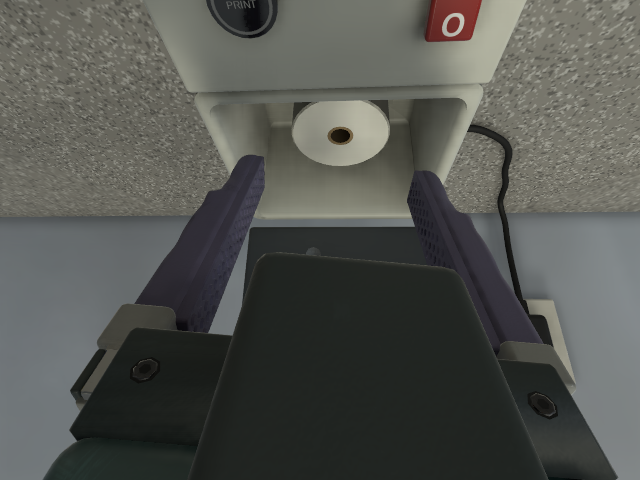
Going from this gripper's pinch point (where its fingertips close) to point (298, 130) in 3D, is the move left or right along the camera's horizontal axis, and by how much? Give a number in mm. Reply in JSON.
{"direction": "left", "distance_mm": 21}

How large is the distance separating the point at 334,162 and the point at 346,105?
4.9cm

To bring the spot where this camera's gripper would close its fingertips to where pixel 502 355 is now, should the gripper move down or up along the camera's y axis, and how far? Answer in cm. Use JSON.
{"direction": "down", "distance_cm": 5.6}

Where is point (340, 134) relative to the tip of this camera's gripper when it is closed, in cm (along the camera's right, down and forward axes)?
(0.5, -3.8, 5.3)

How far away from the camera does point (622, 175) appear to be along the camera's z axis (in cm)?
34.3

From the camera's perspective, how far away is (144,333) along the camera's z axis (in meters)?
0.063

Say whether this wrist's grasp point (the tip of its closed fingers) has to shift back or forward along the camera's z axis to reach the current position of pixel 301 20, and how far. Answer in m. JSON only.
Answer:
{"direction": "back", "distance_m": 0.045}

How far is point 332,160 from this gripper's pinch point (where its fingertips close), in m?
0.070

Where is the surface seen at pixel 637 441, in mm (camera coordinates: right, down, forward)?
(287, 182, 309)

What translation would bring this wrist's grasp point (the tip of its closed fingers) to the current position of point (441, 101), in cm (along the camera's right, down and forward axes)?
(5.8, -4.6, 2.0)

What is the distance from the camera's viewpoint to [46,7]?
0.698ft

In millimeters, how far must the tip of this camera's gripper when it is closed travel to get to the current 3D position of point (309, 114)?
53

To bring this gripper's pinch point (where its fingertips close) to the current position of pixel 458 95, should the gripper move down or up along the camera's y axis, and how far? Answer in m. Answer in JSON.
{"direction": "up", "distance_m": 0.033}

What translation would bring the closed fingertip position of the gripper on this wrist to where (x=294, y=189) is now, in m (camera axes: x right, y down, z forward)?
(-0.027, -0.008, 0.090)

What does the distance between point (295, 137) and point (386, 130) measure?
0.182ft

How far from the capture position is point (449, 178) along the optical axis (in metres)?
0.357

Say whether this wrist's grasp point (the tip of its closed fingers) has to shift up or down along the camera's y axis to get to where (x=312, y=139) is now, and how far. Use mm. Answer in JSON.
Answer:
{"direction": "up", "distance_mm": 33}

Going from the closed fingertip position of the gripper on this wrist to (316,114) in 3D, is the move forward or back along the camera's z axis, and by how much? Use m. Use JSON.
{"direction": "forward", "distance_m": 0.029}

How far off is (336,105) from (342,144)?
0.032 metres

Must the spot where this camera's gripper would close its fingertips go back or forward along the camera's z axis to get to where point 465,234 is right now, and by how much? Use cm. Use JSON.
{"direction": "back", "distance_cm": 4.8}
